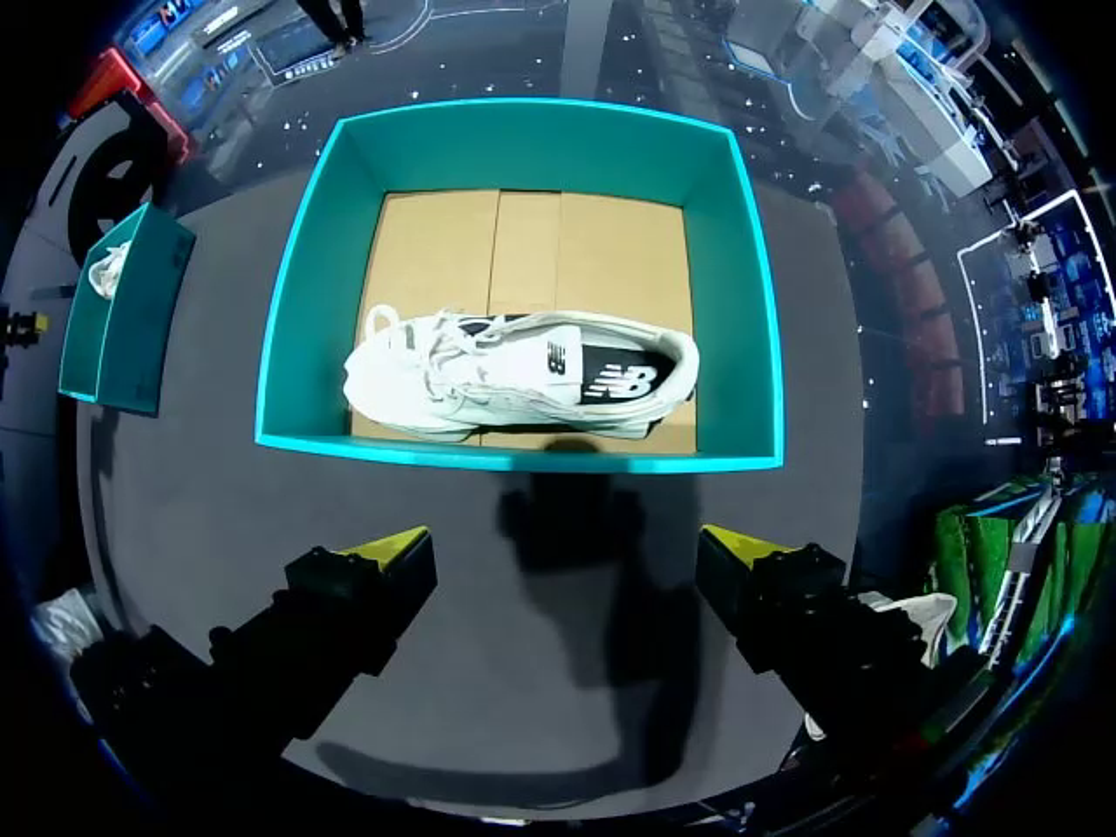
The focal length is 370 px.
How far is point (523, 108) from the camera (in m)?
0.243
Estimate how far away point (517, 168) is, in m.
0.327
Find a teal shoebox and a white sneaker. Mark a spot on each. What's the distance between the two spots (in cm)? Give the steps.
Teal shoebox: pixel (478, 143), depth ≈ 28.7 cm
White sneaker: pixel (443, 375), depth ≈ 25.8 cm
Difference in the image plane ≈ 23.1 cm
Depth difference = 28.7 − 25.8 = 2.9 cm
Straight-line distance = √(difference in the image plane² + depth difference²) = √(23.1² + 2.9²) = 23.3 cm
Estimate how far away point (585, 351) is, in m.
0.307
